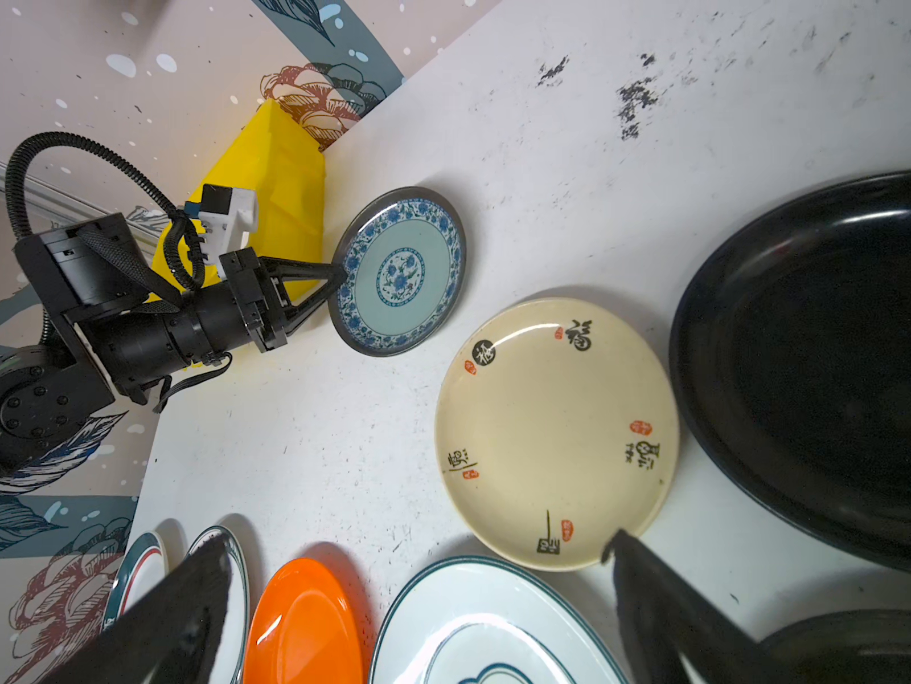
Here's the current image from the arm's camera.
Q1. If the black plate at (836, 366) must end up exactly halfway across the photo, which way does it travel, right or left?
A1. left

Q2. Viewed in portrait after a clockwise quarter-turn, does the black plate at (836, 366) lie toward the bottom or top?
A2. bottom

